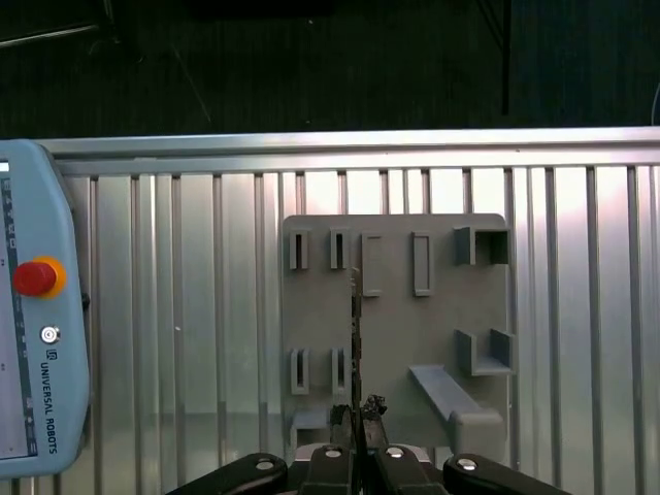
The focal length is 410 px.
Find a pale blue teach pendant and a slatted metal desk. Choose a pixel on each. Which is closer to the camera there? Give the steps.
Pale blue teach pendant: pixel (31, 352), depth ≈ 34.9 cm
Slatted metal desk: pixel (207, 310), depth ≈ 38.4 cm
Compare the depths: 34.9 < 38.4
Closer: pale blue teach pendant
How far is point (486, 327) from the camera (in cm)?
37.7
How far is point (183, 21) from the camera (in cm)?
118.3
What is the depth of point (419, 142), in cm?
38.5
